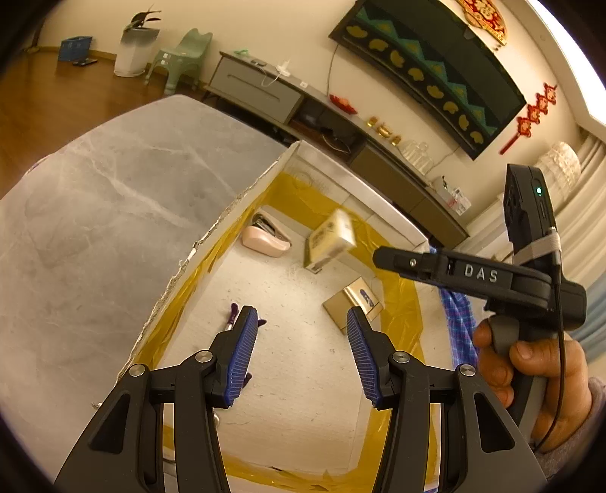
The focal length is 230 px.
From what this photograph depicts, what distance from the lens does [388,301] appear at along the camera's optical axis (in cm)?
30.8

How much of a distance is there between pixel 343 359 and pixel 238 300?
5.59 inches

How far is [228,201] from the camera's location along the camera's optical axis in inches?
12.18

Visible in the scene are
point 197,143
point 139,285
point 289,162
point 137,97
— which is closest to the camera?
point 139,285

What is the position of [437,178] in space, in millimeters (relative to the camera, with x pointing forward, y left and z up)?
(1658, -1156, 619)

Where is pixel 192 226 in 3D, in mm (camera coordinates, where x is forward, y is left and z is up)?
(255, 126, 29)

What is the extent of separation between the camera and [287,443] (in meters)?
0.165

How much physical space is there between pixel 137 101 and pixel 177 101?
3.916ft

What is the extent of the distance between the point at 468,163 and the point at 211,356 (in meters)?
2.165

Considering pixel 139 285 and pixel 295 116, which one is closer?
pixel 139 285

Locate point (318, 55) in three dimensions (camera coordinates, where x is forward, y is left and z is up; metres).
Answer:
(1.200, -0.128, 1.360)

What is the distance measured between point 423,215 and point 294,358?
1653 mm

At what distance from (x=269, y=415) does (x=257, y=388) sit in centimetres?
2.9

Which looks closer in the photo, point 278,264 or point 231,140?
point 278,264

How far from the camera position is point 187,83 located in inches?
54.39

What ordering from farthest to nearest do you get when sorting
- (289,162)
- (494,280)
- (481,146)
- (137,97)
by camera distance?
(481,146) → (137,97) → (289,162) → (494,280)

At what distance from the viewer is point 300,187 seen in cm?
29.4

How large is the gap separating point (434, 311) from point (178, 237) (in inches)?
11.67

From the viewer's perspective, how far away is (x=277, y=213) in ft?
1.085

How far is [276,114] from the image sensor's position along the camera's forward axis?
1.289m

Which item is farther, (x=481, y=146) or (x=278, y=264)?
(x=481, y=146)

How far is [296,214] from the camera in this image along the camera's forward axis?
0.322 meters

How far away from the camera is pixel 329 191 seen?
287mm
